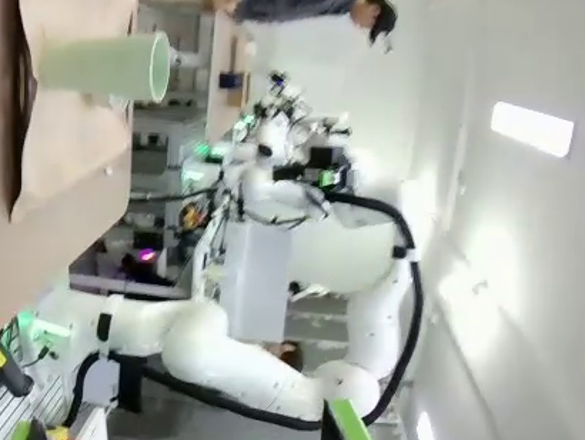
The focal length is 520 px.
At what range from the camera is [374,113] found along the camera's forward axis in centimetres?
494.8

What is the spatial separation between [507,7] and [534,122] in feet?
2.902

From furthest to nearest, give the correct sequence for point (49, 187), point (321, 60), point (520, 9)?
point (321, 60) > point (520, 9) > point (49, 187)

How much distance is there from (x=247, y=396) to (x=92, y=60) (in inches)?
25.93

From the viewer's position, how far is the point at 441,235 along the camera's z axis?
4.116m

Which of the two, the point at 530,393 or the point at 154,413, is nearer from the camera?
the point at 530,393

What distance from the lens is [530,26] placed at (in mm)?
2769

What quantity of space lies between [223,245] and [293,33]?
9.443 feet

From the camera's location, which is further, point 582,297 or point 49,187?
point 582,297

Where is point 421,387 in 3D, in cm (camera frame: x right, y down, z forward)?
(109.2, 136.0, 404.7)

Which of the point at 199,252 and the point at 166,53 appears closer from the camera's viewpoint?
the point at 166,53

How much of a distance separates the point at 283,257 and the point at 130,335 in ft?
5.798

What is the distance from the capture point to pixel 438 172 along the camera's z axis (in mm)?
4322

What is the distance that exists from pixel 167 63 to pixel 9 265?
13.51 inches

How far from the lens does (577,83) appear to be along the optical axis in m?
2.308

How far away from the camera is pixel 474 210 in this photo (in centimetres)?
352.9

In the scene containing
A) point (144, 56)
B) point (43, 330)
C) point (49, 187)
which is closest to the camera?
point (144, 56)

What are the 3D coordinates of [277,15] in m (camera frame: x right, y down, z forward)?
(-0.054, -1.006, 2.417)

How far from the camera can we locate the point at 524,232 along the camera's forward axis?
2810mm

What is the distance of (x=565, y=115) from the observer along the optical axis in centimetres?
242.2

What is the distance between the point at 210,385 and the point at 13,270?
1.470 ft

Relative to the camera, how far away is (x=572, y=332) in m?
2.194

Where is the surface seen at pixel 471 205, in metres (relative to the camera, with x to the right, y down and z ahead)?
(1.284, -0.116, 3.568)
